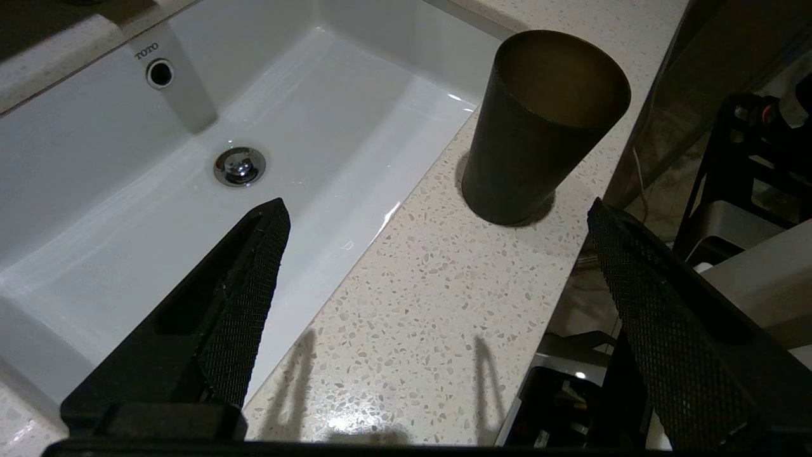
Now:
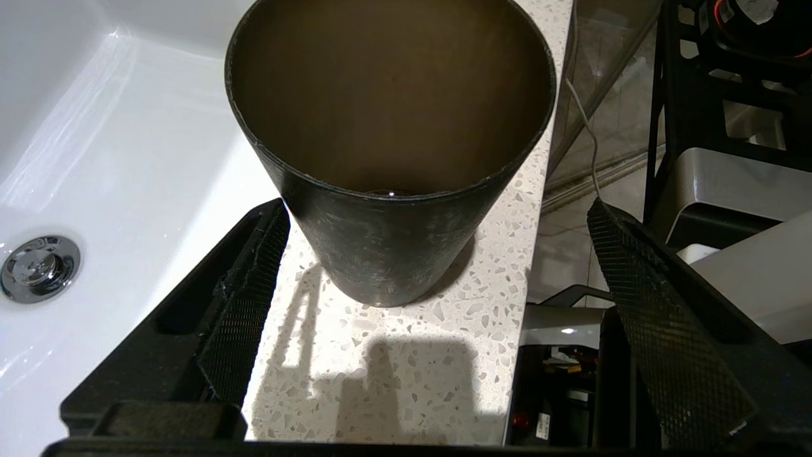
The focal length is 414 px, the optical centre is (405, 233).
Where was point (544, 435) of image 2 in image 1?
[541, 447]
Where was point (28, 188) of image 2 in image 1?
[242, 114]
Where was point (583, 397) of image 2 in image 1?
[583, 430]
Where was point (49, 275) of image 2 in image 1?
[242, 173]
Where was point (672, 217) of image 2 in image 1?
[693, 244]
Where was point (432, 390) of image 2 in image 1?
[523, 263]
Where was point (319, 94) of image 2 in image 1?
[520, 80]
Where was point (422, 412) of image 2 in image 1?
[516, 272]
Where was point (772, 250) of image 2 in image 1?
[753, 257]
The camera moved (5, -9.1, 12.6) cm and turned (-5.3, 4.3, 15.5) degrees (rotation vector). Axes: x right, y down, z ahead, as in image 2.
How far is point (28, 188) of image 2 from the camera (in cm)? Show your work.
Match in image 1: (242, 114)
Lens distortion: small
Without the rotation = (242, 114) rotated by (5.3, -4.3, -15.5) degrees = (167, 123)
Shift in x = 167 - 28 = 139 px
Pixels from centre = 167 - 405 = -238 px
Depth = (focal length * move right - pixels from centre * move ahead) / shift = (414 * 5 - (-238) * 12.6) / 139 = (2070 - (-2998.8)) / 139 = 5068.8 / 139 = 36.5 cm
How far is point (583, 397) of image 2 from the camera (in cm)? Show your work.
Match in image 1: (583, 430)
Lens distortion: small
Without the rotation = (583, 430) rotated by (5.3, -4.3, -15.5) degrees = (580, 334)
Shift in y = 334 - 397 = -63 px
Pixels from centre = 334 - 233 = 101 px
Depth = (focal length * move down - pixels from centre * move ahead) / shift = (414 * (-9.1) - 101 * 12.6) / (-63) = (-3767.4 - 1272.6) / (-63) = -5040 / (-63) = 80.0 cm
